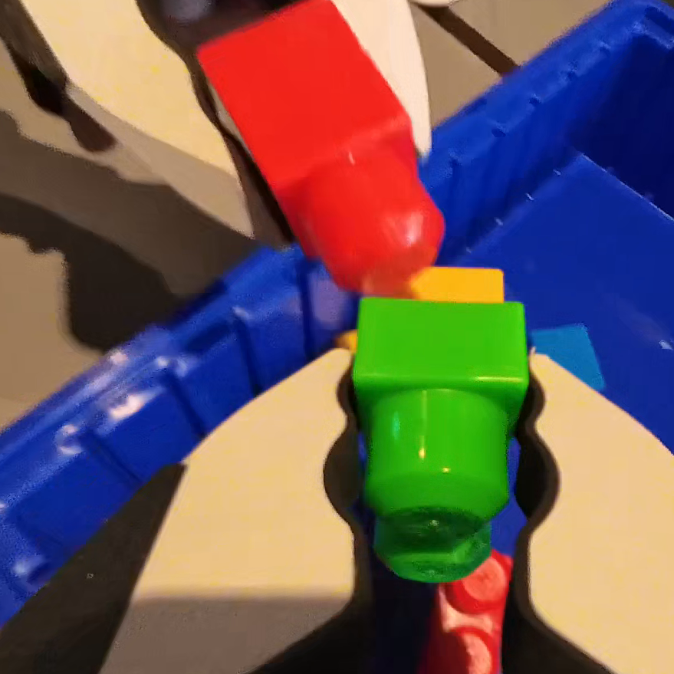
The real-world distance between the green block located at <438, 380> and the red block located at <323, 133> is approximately 6 cm.
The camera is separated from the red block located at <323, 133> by 13 cm.
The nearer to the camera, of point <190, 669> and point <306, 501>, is point <190, 669>.
